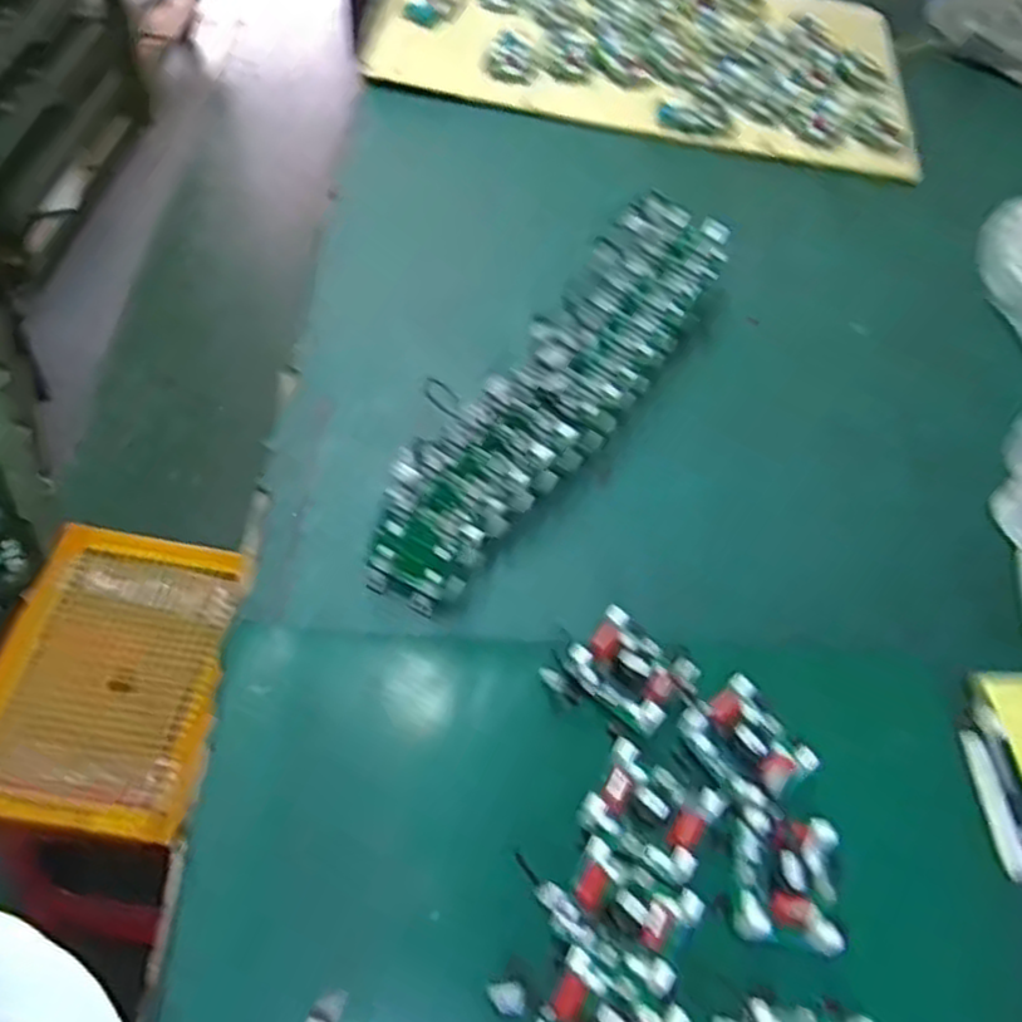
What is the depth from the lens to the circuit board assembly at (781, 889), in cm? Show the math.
Opposite edges: (812, 816), (812, 951)
Actual size across the view ≈ 10.3 cm
Size in pixels = 951 − 816 = 135 px
Focal length ≈ 910 px
Depth = focal length × actual size ÷ size in pixels = 910 × 10.3 ÷ 135 = 69.4 cm
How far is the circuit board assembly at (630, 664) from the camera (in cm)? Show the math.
Opposite edges: (570, 642), (670, 716)
Actual size across the view ≈ 10.5 cm
Size in pixels = √((670 − 570)² + (716 − 642)²) = 124 px
Depth = focal length × actual size ÷ size in pixels = 910 × 10.5 ÷ 124 = 77.1 cm
